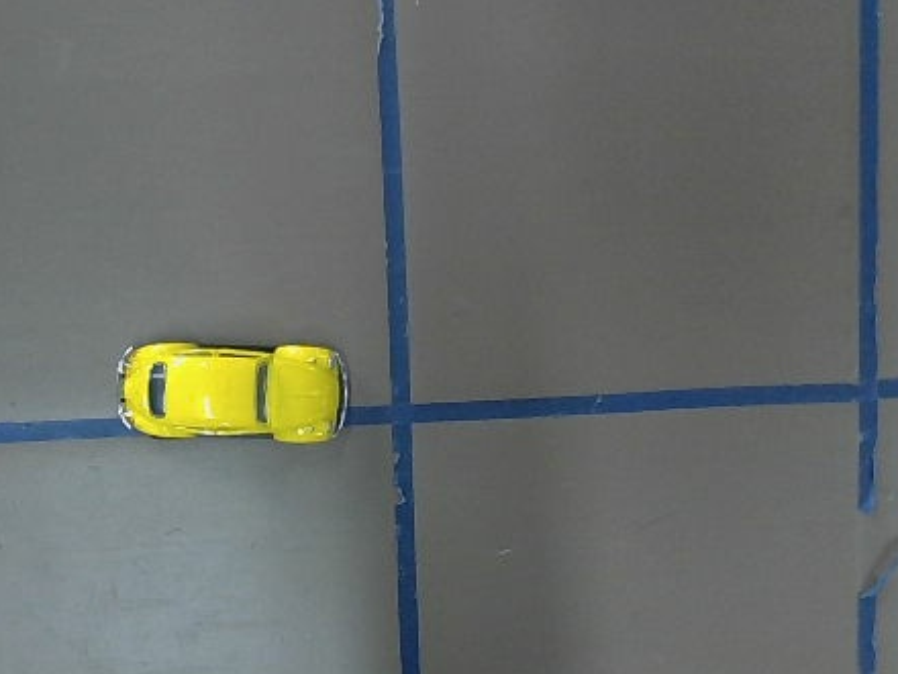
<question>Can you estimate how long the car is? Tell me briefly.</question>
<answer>It's 11.3 cm long.</answer>
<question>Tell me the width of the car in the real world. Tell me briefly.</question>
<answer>Best guess: 4.1 cm.</answer>
